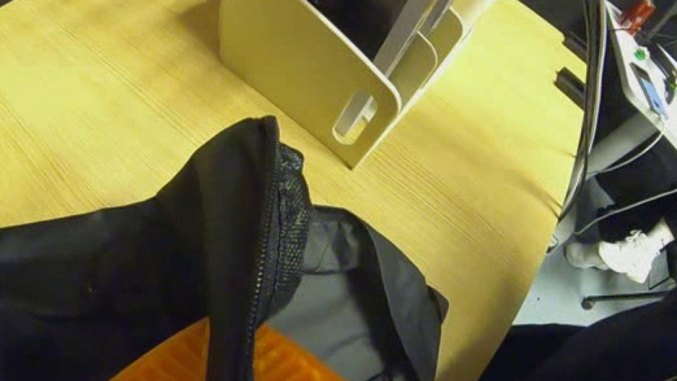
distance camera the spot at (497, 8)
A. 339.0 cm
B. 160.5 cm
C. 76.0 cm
C
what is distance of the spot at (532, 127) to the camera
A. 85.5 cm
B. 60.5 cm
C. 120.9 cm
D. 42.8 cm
B
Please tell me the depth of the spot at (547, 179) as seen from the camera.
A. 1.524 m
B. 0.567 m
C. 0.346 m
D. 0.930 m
B
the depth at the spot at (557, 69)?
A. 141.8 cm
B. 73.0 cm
B
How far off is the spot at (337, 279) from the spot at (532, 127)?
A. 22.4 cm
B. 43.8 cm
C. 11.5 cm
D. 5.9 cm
B
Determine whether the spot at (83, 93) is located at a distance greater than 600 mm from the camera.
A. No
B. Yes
A
